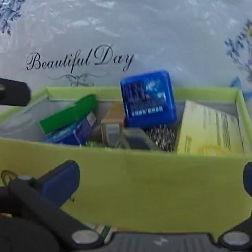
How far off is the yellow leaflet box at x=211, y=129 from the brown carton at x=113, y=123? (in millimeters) I get 102 mm.
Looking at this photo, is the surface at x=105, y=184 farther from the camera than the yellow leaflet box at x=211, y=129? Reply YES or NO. NO
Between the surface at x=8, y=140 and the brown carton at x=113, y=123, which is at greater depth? It would be the brown carton at x=113, y=123.
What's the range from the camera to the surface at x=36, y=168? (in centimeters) Somewhere near 22.4 cm.
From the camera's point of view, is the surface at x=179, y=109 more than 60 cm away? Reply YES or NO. NO
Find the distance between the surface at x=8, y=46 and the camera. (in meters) It's 0.366 m away.
